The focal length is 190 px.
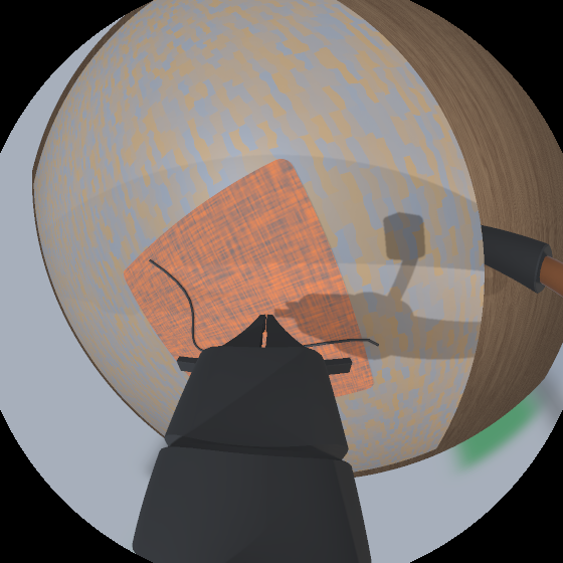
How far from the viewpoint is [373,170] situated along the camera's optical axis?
14.7 cm

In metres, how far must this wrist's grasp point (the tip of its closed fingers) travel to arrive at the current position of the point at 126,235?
0.247

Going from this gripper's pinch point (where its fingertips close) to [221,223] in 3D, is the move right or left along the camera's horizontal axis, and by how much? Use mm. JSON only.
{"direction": "left", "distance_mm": 49}

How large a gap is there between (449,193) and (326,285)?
17.6 centimetres

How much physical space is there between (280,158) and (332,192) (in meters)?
0.059

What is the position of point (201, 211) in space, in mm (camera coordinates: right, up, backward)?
(-87, 76, -187)

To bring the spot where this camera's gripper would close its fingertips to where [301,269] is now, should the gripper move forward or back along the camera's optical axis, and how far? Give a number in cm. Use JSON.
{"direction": "forward", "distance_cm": 2.4}

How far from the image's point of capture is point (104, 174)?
0.187 metres

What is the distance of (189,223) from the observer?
0.194 metres

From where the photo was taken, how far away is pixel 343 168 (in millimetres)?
152

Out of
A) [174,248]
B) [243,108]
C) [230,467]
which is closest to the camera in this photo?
[230,467]

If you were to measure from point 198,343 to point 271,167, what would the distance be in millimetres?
251

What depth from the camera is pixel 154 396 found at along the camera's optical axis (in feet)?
1.291

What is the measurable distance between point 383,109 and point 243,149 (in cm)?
15.1

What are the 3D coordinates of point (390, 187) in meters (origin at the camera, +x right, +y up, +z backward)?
(0.105, 0.090, -0.149)

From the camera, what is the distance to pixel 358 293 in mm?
193

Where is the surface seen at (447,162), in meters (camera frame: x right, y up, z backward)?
(0.178, 0.127, -0.122)

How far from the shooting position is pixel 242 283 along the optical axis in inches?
8.25

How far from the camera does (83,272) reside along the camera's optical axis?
0.909ft

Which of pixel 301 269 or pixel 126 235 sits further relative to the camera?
pixel 126 235

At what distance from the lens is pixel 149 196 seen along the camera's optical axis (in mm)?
191

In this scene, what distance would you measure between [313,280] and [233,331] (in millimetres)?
121

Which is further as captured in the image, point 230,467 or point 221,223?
point 221,223

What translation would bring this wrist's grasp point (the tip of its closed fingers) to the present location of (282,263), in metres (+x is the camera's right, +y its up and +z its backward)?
(0.014, 0.049, -0.025)

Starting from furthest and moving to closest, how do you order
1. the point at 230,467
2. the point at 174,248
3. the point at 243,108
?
the point at 174,248
the point at 243,108
the point at 230,467

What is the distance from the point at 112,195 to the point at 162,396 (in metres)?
0.477

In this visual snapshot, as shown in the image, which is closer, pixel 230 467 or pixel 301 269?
pixel 230 467
